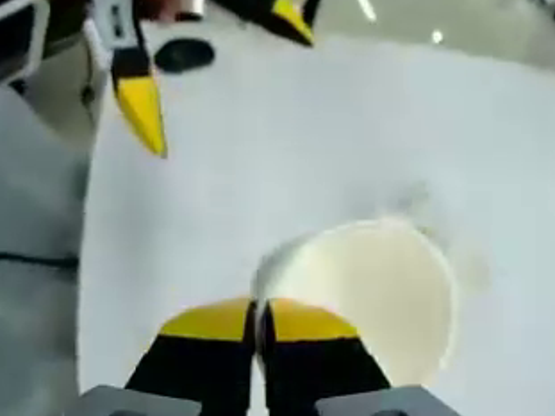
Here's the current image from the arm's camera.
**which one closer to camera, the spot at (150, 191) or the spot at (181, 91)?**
The spot at (150, 191).

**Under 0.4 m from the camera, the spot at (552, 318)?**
No.

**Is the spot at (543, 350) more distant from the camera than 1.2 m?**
No.

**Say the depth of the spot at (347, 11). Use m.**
2.161 m.

